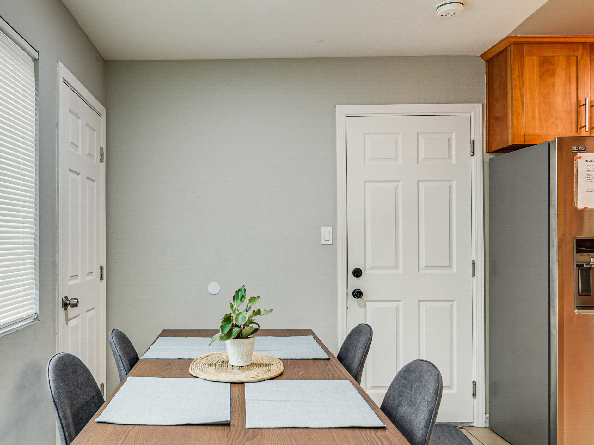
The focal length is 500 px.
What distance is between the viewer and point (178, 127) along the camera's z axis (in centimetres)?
338

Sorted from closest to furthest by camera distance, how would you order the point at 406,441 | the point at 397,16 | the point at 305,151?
1. the point at 406,441
2. the point at 397,16
3. the point at 305,151

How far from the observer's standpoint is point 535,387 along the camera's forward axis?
3083mm

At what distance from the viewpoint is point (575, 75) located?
3.42 metres

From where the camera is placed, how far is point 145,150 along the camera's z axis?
11.0 ft

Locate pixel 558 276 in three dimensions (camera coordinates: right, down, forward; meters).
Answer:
(1.36, 0.29, 2.94)

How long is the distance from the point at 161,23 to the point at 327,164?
140cm

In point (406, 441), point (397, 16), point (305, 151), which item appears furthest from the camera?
point (305, 151)

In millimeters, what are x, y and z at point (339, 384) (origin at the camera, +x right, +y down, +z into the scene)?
(133, 558, 1743)

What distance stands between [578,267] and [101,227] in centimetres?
280

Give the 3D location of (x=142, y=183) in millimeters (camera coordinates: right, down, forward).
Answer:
(-1075, -271, 3334)

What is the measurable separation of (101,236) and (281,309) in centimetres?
130

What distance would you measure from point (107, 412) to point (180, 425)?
234 millimetres

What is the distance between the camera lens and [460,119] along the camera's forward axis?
364 cm

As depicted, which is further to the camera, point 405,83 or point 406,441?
point 405,83

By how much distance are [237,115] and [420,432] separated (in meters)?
2.49

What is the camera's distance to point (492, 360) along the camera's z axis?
3551 mm

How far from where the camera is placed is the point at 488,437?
3405 millimetres

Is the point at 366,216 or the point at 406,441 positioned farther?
the point at 366,216

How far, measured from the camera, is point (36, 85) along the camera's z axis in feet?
7.02

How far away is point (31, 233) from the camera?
6.74 feet

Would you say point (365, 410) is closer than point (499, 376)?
Yes

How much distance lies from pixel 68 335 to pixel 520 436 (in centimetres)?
270
